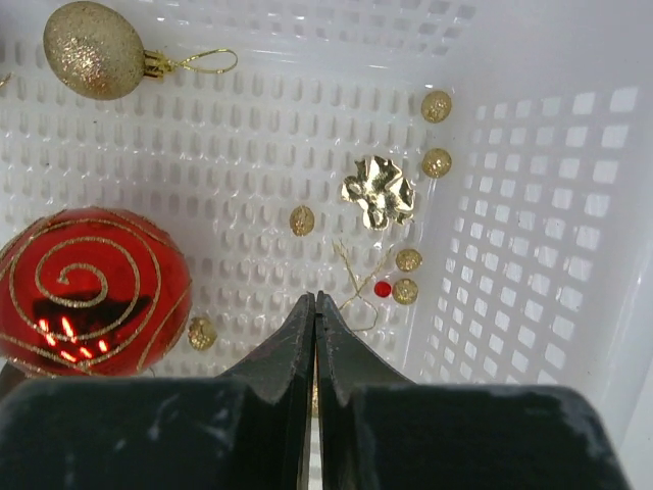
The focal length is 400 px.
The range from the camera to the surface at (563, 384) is 131 mm.
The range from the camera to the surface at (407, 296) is 212 mm.
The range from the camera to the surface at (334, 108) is 195 mm.
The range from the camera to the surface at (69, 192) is 204 mm.
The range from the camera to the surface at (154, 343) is 159 mm.
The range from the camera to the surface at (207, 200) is 205 mm.
